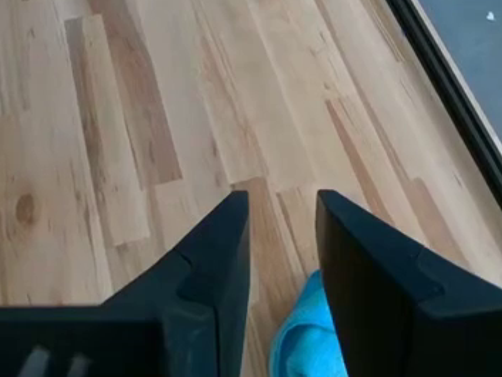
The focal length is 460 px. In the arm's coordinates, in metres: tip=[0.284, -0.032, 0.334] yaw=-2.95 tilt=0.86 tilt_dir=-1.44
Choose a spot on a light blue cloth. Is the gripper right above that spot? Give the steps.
Light blue cloth: at (307, 362)
Where the gripper would land: (224, 337)
Error right in the picture: about 0.065 m
Error up in the picture: about -0.021 m
Picture right, in the arm's axes = (cos(yaw), sin(yaw)) = (cos(-2.95), sin(-2.95)) = (-0.982, -0.190)
Picture up, in the arm's axes = (-sin(yaw), cos(yaw)) = (0.190, -0.982)
Move = error right * picture right + error up * picture up = 0.065 * (-0.982, -0.190) + (-0.021) * (0.190, -0.982) = (-0.068, 0.008) m
New position = tip + move = (0.284, -0.032) + (-0.068, 0.008) = (0.216, -0.024) m
Length of the move = sqrt((-0.068)^2 + 0.008^2) = 0.068 m
Lined up (within 0.02 m)? 0.068 >= 0.02, so no
